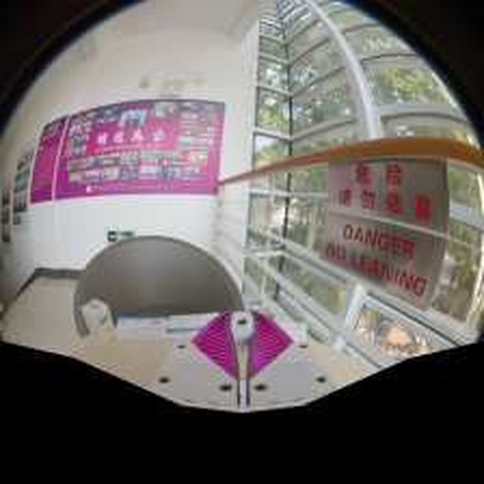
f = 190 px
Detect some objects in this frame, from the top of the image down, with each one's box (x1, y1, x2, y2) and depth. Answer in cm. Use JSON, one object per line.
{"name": "purple poster", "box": [56, 99, 225, 199], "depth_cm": 169.0}
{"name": "green exit sign", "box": [108, 231, 134, 242], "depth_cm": 178.5}
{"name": "gray chair", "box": [73, 236, 244, 337], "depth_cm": 88.0}
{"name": "white medicine box", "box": [82, 300, 117, 346], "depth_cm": 22.9}

